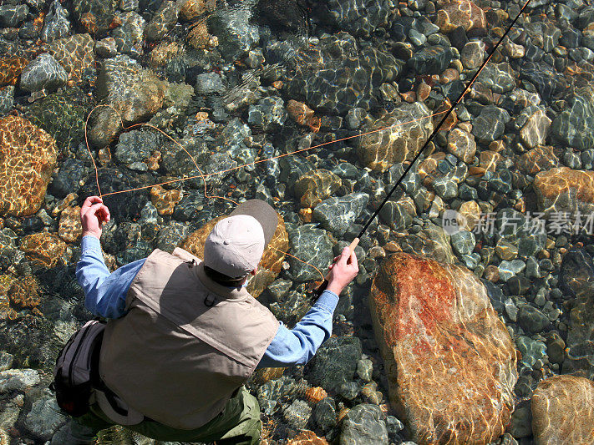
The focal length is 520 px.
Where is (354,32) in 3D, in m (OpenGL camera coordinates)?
(0.78, 2.58, -7.05)

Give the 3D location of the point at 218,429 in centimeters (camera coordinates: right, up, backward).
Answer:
(-45, -119, -300)

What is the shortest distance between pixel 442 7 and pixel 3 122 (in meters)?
5.89

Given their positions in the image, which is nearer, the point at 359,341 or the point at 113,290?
the point at 113,290

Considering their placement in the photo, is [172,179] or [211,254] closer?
[211,254]

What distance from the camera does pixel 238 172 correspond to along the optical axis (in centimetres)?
603

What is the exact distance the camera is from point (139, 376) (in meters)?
2.33

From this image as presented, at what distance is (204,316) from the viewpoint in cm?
218

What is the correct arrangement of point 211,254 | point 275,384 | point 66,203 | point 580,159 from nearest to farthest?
point 211,254 → point 275,384 → point 66,203 → point 580,159

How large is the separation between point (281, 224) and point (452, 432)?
2.56 m

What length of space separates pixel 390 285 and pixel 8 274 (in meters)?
3.71

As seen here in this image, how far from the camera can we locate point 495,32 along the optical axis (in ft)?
24.4

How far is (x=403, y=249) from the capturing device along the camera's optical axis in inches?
225

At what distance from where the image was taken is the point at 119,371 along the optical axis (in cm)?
237

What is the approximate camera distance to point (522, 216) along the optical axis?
6188 millimetres

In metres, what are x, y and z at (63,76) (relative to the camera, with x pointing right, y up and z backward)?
(-2.85, 1.78, -6.32)

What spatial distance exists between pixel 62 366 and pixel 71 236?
3.05m

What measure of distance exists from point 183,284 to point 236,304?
9.7 inches

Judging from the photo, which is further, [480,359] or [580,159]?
[580,159]

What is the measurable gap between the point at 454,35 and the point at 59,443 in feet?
22.1

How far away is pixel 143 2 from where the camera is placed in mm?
7083

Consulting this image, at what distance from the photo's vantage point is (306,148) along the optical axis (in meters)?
6.25

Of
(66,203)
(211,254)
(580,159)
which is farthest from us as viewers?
(580,159)
